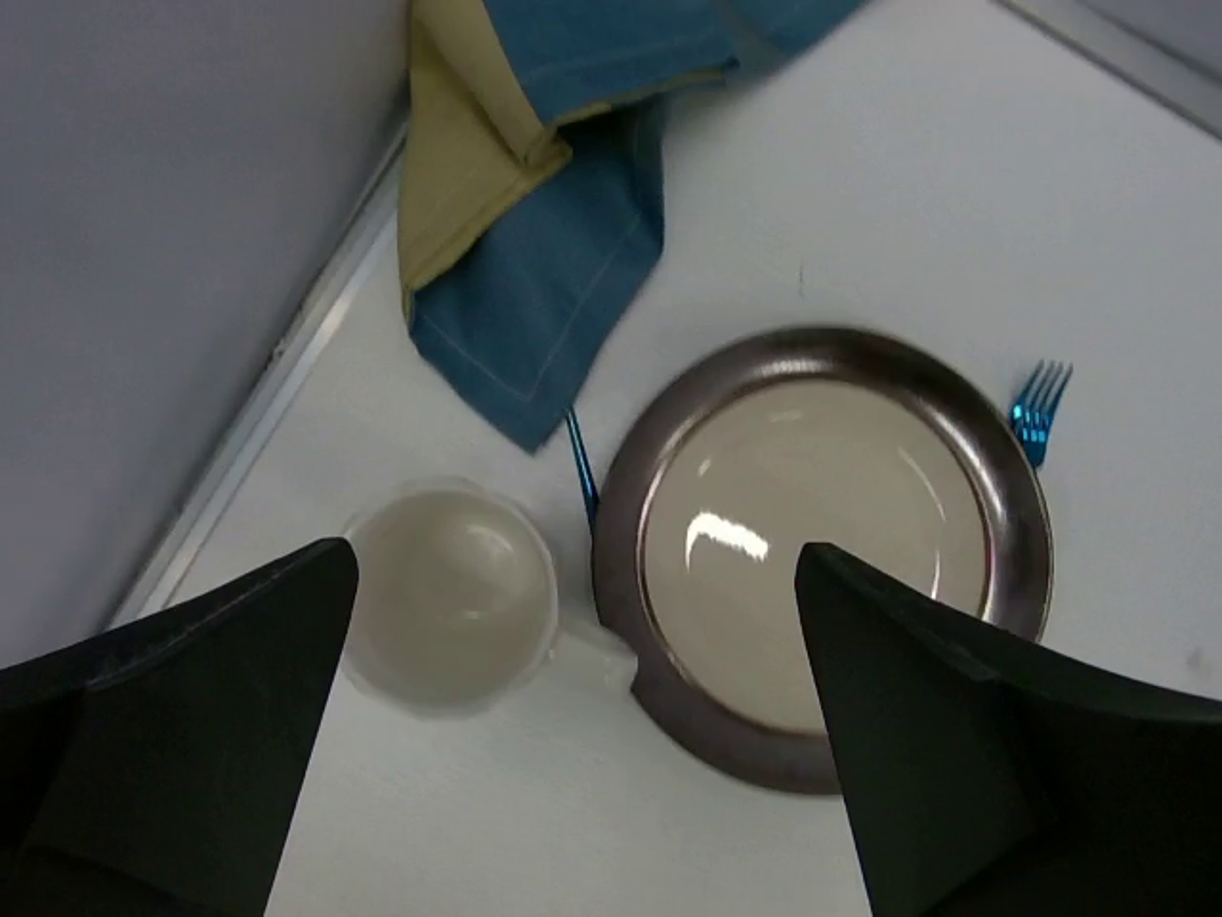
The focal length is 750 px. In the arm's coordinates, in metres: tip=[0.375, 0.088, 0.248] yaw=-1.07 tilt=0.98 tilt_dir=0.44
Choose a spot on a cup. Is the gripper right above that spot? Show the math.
Cup: pixel (449, 593)
Where the gripper would land: (553, 545)
Error right in the picture ~ -0.041 m
Error up in the picture ~ -0.016 m
Picture right, in the arm's axes = (cos(yaw), sin(yaw)) = (cos(-1.07), sin(-1.07)) = (0.480, -0.877)
Picture up, in the arm's axes = (-sin(yaw), cos(yaw)) = (0.877, 0.480)
Move = error right * picture right + error up * picture up = -0.041 * (0.480, -0.877) + (-0.016) * (0.877, 0.480) = (-0.034, 0.028) m
Target = tip + move = (0.375, 0.088) + (-0.034, 0.028) = (0.341, 0.116) m
Distance to move = sqrt((-0.034)**2 + 0.028**2) = 0.044 m
Lined up (within 0.02 m)? 0.044 >= 0.02, so no
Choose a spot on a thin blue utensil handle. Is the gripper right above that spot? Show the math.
Thin blue utensil handle: pixel (581, 457)
Where the gripper would land: (553, 545)
Error right in the picture ~ 0.013 m
Error up in the picture ~ 0.045 m
Picture right, in the arm's axes = (cos(yaw), sin(yaw)) = (cos(-1.07), sin(-1.07)) = (0.480, -0.877)
Picture up, in the arm's axes = (-sin(yaw), cos(yaw)) = (0.877, 0.480)
Move = error right * picture right + error up * picture up = 0.013 * (0.480, -0.877) + 0.045 * (0.877, 0.480) = (0.046, 0.010) m
Target = tip + move = (0.375, 0.088) + (0.046, 0.010) = (0.421, 0.098) m
Distance to move = sqrt(0.046**2 + 0.010**2) = 0.047 m
Lined up (within 0.02 m)? 0.047 >= 0.02, so no
